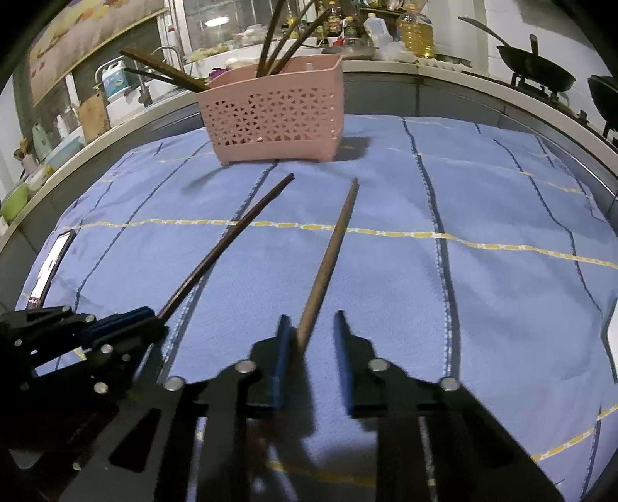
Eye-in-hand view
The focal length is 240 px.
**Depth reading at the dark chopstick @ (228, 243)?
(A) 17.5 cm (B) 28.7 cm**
(A) 17.5 cm

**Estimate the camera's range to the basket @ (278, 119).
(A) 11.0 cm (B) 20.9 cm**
(B) 20.9 cm

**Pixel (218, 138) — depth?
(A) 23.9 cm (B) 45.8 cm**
(A) 23.9 cm

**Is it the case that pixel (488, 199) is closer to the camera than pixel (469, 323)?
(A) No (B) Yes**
(A) No

